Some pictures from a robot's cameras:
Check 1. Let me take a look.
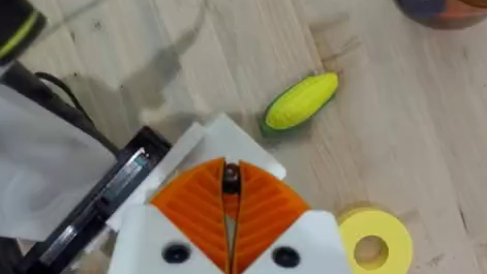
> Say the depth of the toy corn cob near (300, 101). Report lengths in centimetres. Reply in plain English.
The camera's distance to the toy corn cob near (300, 101) comes out to 36 cm.
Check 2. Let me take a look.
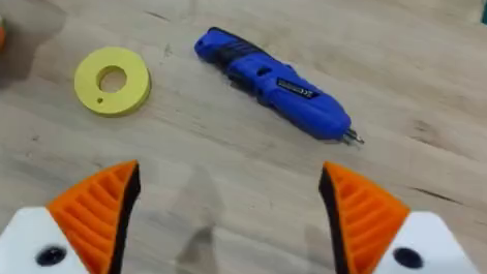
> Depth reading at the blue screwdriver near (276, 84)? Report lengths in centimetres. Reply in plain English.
The blue screwdriver near (276, 84) appears at a camera distance of 43 cm.
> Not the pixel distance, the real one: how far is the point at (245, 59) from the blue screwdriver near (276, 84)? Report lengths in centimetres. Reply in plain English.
A straight line from the point at (245, 59) to the blue screwdriver near (276, 84) would be 5 cm long.
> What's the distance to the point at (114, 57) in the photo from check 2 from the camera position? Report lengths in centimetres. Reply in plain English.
The range from the camera to the point at (114, 57) in the photo from check 2 is 46 cm.
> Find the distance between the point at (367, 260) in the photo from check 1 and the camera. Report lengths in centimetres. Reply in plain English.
In camera coordinates, the point at (367, 260) in the photo from check 1 has a depth of 41 cm.
